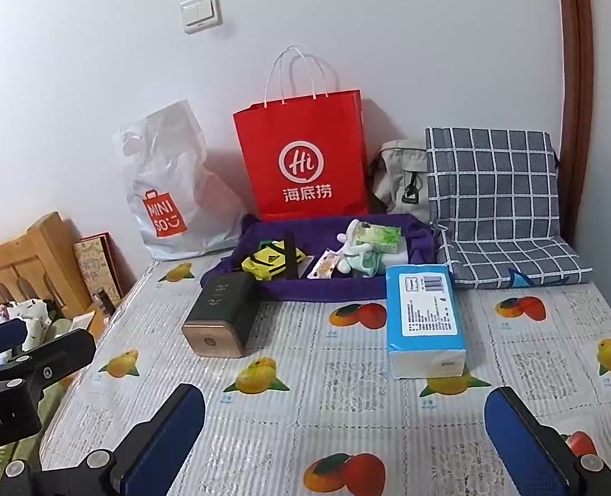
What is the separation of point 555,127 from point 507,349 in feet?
1.873

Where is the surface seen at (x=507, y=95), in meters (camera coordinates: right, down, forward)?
(0.420, -0.350, 0.597)

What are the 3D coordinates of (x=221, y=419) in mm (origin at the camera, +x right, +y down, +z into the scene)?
(-107, 203, 368)

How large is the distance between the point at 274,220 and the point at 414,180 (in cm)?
29.1

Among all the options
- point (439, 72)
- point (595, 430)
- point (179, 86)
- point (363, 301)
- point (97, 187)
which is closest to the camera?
point (595, 430)

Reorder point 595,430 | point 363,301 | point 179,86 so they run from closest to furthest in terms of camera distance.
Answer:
point 595,430 → point 363,301 → point 179,86

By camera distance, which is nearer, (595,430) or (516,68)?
(595,430)

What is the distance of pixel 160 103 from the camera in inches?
28.47

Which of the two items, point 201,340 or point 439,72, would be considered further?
point 439,72

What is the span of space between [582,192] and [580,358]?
19.05 inches

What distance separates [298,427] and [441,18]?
0.759 m

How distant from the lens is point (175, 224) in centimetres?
64.8

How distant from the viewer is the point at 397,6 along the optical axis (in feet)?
1.806

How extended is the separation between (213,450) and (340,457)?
0.486ft

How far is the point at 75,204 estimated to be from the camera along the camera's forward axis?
35.68 inches

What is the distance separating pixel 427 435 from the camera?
0.989 ft

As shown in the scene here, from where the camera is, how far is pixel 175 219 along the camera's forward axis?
0.641 m

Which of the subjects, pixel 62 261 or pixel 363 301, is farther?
pixel 62 261

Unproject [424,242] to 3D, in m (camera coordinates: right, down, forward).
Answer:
(0.193, -0.012, 0.537)

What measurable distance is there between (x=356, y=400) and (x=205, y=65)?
0.720m

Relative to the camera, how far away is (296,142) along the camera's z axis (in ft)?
2.021

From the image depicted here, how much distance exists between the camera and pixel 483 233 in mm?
562

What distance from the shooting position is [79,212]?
0.919 meters
